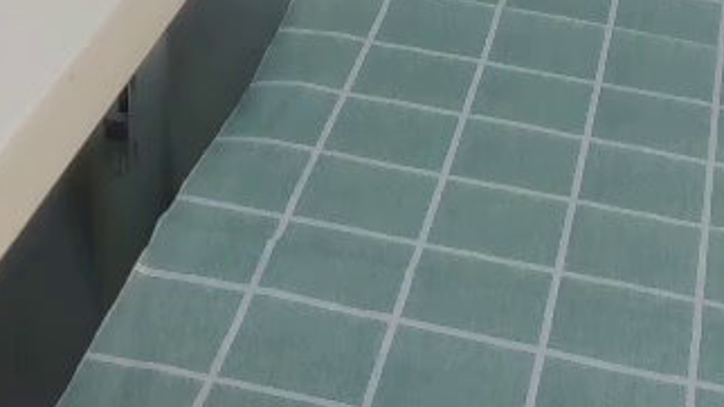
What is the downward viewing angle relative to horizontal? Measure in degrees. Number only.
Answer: 39
